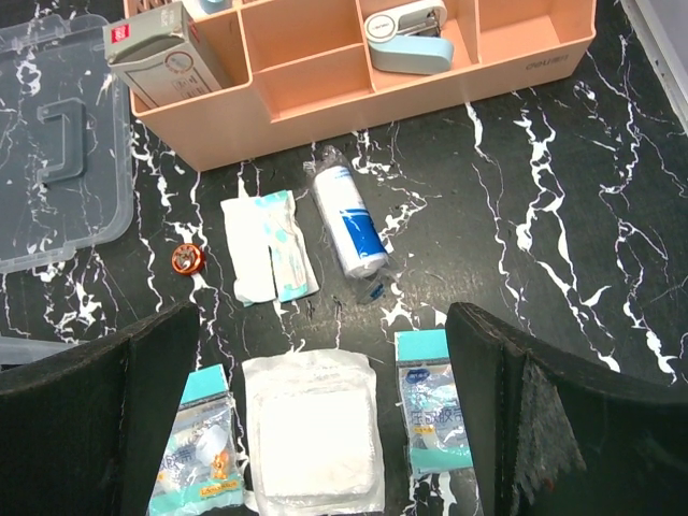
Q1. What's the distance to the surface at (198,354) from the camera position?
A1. ~33 centimetres

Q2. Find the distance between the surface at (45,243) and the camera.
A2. ~37 centimetres

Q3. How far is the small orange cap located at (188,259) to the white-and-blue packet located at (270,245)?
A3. ~7 centimetres

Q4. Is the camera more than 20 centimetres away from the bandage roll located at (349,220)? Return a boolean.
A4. true

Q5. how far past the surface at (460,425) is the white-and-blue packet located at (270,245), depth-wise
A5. ~6 centimetres

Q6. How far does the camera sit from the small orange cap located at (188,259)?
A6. ~34 centimetres

